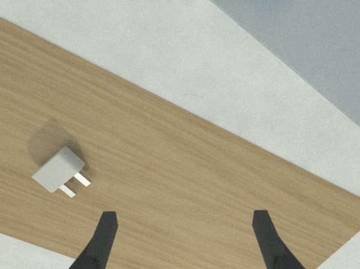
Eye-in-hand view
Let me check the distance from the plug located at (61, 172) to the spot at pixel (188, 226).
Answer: Approximately 5.6 inches.
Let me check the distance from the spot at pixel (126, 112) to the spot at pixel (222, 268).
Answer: Approximately 8.8 inches.
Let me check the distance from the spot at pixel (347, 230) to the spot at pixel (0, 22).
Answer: Approximately 15.0 inches.
